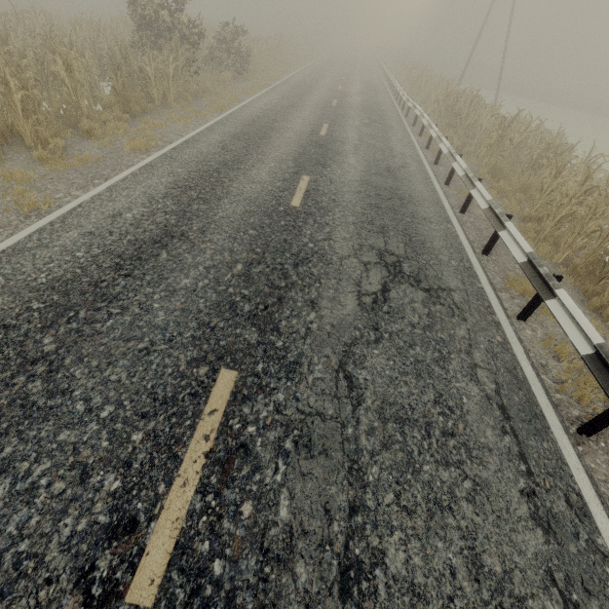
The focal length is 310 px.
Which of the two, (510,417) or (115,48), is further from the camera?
(115,48)

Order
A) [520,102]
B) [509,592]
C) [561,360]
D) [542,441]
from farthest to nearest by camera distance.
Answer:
1. [520,102]
2. [561,360]
3. [542,441]
4. [509,592]

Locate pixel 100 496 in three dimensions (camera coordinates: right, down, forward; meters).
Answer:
(-1.48, 1.40, 2.29)

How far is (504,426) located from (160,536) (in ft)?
11.0

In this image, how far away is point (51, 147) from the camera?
266 inches

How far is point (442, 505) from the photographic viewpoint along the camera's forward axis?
2.63 metres

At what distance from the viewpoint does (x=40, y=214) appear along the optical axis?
5.20 metres

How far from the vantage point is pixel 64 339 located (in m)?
3.25

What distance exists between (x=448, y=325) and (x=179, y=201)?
16.7ft

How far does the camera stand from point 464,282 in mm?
5325

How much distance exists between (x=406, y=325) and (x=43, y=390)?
158 inches

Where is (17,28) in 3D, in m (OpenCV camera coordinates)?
(-11.80, -11.34, 12.78)

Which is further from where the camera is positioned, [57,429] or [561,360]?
[561,360]

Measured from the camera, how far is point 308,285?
447 cm

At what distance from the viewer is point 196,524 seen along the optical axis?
88.5 inches

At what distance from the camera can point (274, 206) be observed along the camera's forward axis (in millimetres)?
6143

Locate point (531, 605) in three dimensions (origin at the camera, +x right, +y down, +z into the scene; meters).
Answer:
(1.63, 2.16, 2.25)

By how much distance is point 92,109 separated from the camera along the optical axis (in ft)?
33.7

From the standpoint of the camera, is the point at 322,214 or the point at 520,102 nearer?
the point at 322,214

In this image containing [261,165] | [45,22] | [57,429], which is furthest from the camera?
[45,22]

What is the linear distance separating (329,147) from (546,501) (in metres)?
9.67
